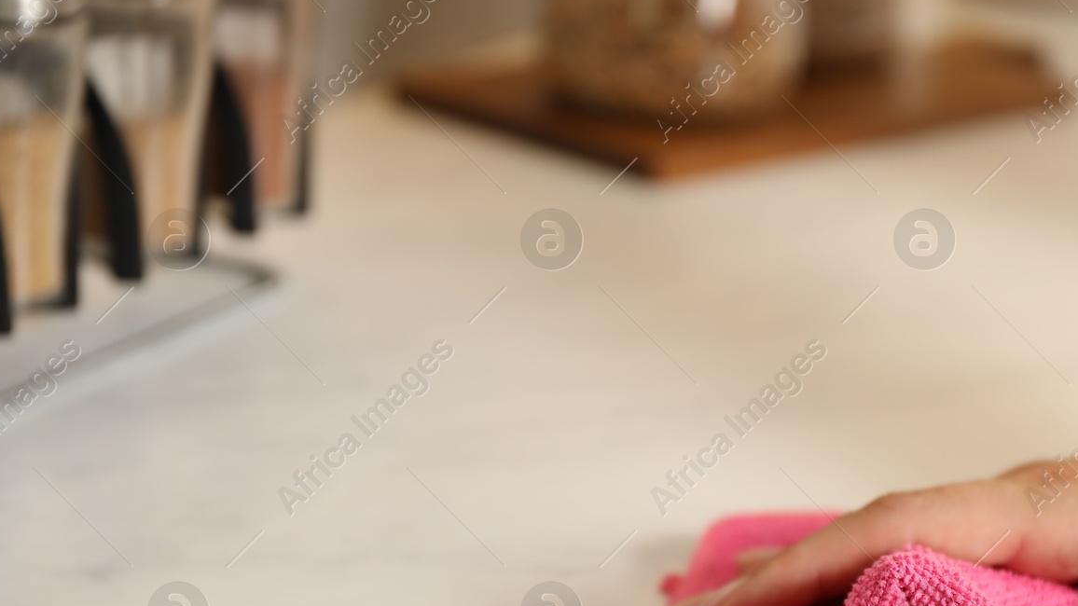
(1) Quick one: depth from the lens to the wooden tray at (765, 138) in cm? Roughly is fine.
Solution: 102 centimetres
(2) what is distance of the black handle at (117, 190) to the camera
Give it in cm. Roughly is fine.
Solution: 72 centimetres
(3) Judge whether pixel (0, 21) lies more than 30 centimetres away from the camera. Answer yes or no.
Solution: yes
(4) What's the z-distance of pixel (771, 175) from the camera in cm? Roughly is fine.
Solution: 101 centimetres
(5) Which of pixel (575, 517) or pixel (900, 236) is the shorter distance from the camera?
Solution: pixel (575, 517)
